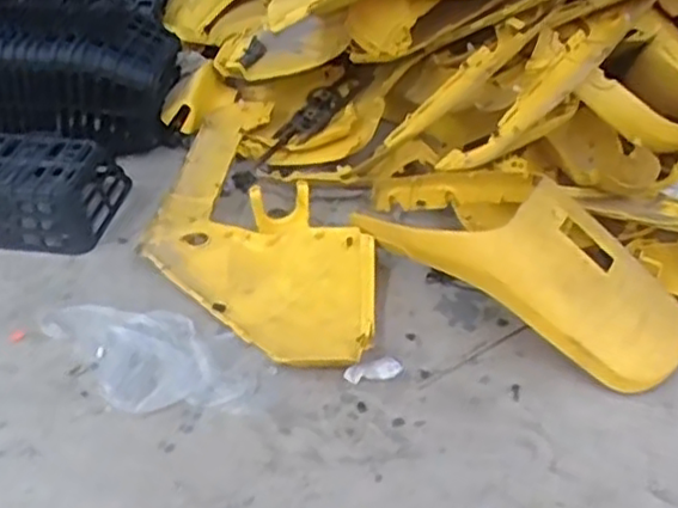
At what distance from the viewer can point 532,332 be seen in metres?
1.21

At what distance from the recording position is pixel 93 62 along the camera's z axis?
158.2 cm

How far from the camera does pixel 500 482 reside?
102.5 centimetres

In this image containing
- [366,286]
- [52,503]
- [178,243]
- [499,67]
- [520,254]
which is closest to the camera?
[52,503]

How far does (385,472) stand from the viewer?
41.06 inches

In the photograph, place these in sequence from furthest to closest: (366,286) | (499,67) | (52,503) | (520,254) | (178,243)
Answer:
(499,67) > (178,243) > (366,286) > (520,254) > (52,503)

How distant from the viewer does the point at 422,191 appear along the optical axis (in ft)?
4.88

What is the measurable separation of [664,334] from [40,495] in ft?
3.01

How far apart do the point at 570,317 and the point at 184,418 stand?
0.58 meters

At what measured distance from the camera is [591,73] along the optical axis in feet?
4.98

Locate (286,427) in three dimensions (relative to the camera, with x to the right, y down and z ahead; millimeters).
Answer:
(-74, 245, 1103)

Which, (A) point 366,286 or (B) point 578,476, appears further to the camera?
(A) point 366,286

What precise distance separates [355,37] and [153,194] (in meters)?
0.53

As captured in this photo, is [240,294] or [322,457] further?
[240,294]

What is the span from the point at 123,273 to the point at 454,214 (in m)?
0.62

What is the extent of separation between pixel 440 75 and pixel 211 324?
83.6 cm

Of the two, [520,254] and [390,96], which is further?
[390,96]

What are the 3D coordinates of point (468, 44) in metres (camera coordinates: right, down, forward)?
(0.272, -0.440, 1.627)

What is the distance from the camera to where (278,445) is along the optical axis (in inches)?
42.56

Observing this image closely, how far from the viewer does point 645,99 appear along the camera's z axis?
1589mm

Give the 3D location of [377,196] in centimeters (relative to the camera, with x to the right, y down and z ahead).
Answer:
(7.5, -11.3, 152.6)

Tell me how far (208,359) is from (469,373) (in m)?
0.40

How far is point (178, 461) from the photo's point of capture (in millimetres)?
1057
